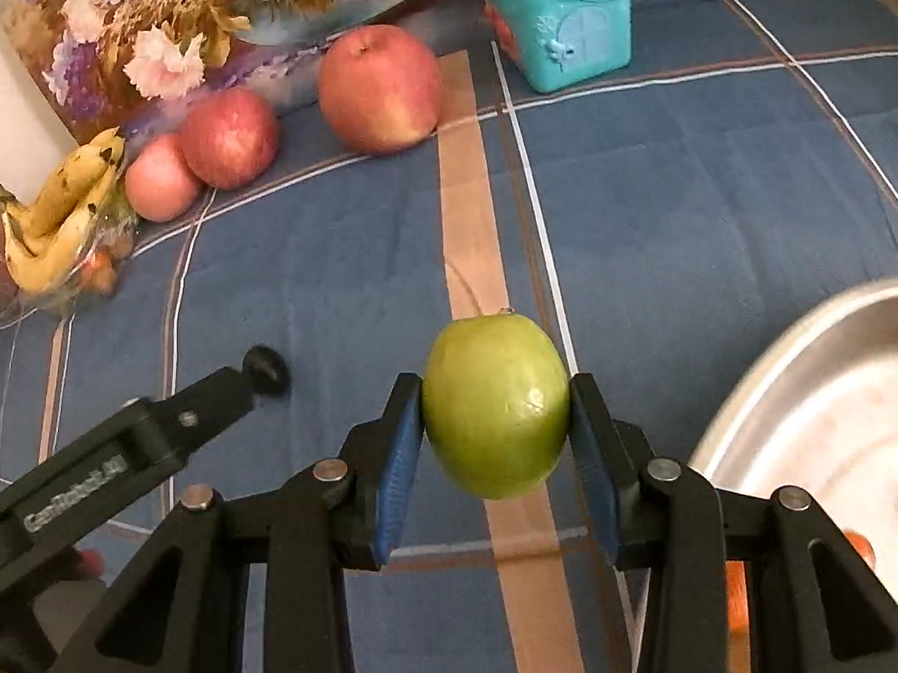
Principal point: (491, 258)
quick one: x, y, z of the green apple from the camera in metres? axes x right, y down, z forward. (0.001, 0.024, 0.101)
